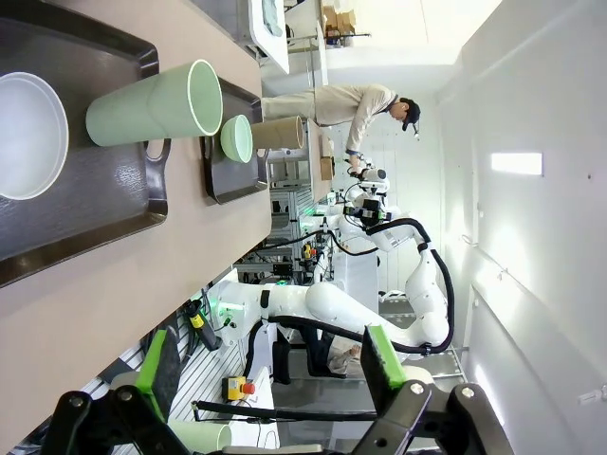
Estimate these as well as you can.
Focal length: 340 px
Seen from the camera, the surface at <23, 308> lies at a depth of 26.9 cm.
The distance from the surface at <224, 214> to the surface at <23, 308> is 56.2 cm.
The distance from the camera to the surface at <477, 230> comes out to 365.0 cm.
